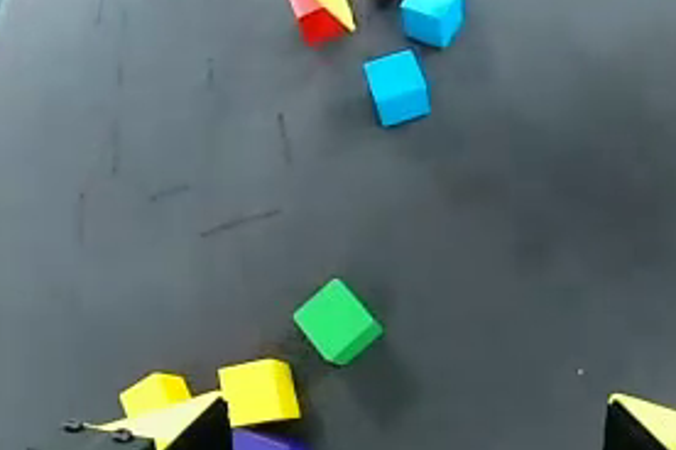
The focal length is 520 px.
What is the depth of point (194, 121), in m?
0.333
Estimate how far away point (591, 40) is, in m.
0.325
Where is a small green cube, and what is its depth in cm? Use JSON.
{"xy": [334, 319], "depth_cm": 24.7}
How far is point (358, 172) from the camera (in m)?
0.306
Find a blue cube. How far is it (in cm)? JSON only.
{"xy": [400, 91], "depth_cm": 28.9}
